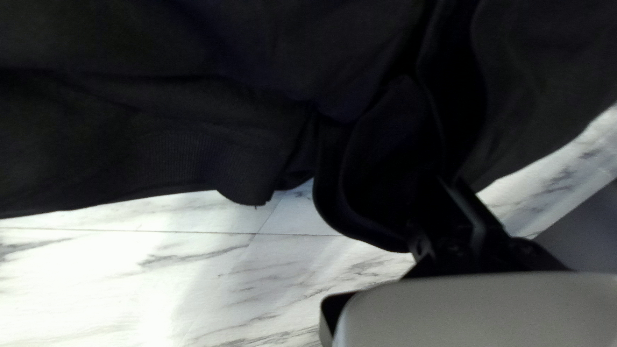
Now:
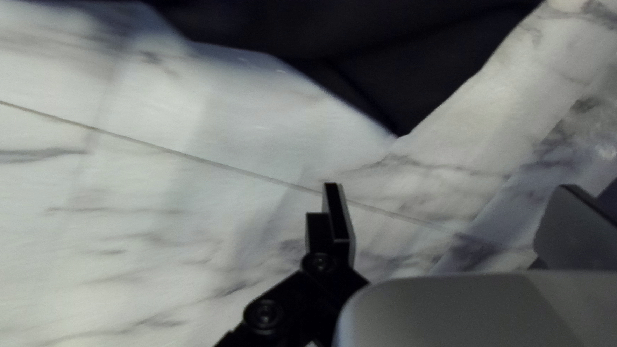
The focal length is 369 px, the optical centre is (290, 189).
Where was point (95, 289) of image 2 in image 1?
[231, 307]
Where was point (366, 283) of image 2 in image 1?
on the gripper
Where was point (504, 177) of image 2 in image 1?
[516, 204]
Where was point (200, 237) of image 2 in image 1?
[301, 272]
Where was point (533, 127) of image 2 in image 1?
[545, 173]
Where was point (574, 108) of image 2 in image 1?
[579, 156]
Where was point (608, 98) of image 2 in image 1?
[608, 145]
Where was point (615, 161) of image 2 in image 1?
[605, 178]
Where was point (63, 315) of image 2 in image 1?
[209, 323]
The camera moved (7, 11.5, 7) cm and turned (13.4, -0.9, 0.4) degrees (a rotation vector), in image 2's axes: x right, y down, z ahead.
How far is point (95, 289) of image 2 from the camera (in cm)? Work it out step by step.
Same point in image 1: (231, 307)
Lens distortion: small
Corrected for the turn = (231, 307) rotated by (-13.4, 0.9, -0.4) degrees = (232, 412)
Disparity in x = 232 - 95 = 137 px
Pixels from centre = 232 - 290 = -58 px
Depth = (focal length × move right - pixels from centre × move ahead) / disparity = (369 × 7 - (-58) × 7) / 137 = (2583 - (-406)) / 137 = 2989 / 137 = 21.8 cm
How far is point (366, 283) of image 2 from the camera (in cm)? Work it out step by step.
Same point in image 1: it moves with the camera, so can't triangulate
Estimated depth ≈ 9.6 cm
